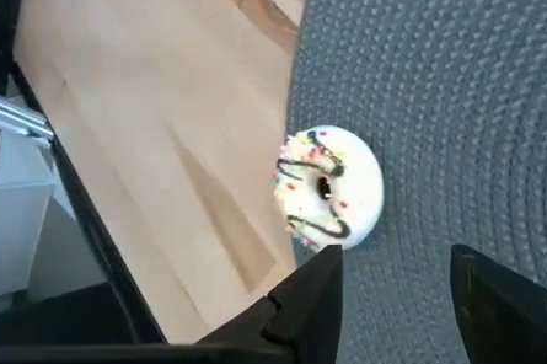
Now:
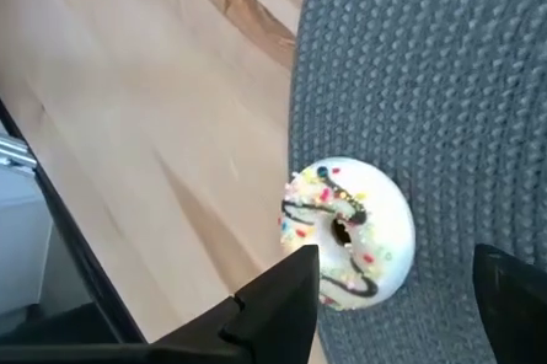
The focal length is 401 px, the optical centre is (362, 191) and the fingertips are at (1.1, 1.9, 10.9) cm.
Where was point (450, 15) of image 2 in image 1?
[420, 16]
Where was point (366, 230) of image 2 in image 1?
[343, 183]
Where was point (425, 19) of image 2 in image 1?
[402, 18]
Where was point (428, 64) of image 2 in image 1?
[402, 54]
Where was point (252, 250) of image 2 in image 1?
[248, 211]
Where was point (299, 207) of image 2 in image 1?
[291, 164]
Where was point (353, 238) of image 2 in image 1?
[332, 188]
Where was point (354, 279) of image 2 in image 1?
[331, 224]
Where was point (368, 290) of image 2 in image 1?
[342, 232]
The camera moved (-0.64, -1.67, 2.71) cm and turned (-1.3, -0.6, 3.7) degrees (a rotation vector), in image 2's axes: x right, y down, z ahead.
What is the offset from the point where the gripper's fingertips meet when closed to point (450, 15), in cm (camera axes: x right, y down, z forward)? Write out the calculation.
Match in image 1: (420, 16)
Lens distortion: small
Corrected for the turn = (420, 16) rotated by (1.3, 0.6, -3.7) degrees = (413, 1)
Parallax in x = 413 - 450 = -37 px
Pixels from centre = 413 - 362 = 51 px
Depth = (focal length * move right - pixels from centre * move ahead) / parallax = (401 * (-0.64) - 51 * 2.71) / (-37) = (-256.64 - 138.21) / (-37) = -394.85 / (-37) = 10.7 cm
Right of the camera = (x - centre x) * depth / focal length = (450 - 362) * 10.7 / 401 = 2.3 cm
Down from the camera = (y - centre y) * depth / focal length = (15 - 191) * 10.7 / 401 = -4.7 cm
Offset = (right, down, depth) - fingertips = (2.3, -4.7, 10.7) - (1.1, 1.9, 10.9) = (1.2, -6.6, -0.2) cm
Between the fingers? no
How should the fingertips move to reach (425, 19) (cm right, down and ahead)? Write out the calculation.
Match in image 1: (402, 18)
Lens distortion: small
Corrected for the turn = (402, 18) rotated by (1.3, 0.6, -3.7) degrees = (395, 5)
Parallax in x = 395 - 425 = -30 px
Pixels from centre = 395 - 362 = 33 px
Depth = (focal length * move right - pixels from centre * move ahead) / parallax = (401 * (-0.64) - 33 * 2.71) / (-30) = (-256.64 - 89.43) / (-30) = -346.07 / (-30) = 11.5 cm
Right of the camera = (x - centre x) * depth / focal length = (425 - 362) * 11.5 / 401 = 1.8 cm
Down from the camera = (y - centre y) * depth / focal length = (19 - 191) * 11.5 / 401 = -4.9 cm
Offset = (right, down, depth) - fingertips = (1.8, -4.9, 11.5) - (1.1, 1.9, 10.9) = (0.7, -6.8, 0.6) cm
Between the fingers? no
